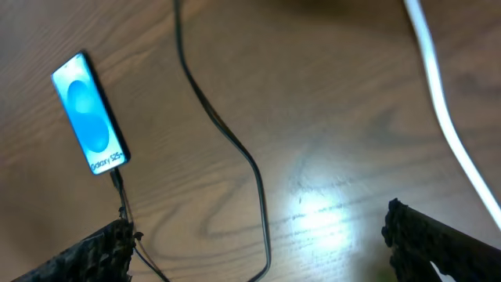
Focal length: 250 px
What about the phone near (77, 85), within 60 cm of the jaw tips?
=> Yes
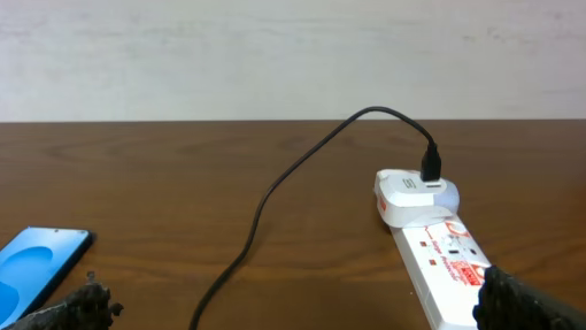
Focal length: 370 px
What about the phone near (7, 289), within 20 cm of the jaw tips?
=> No
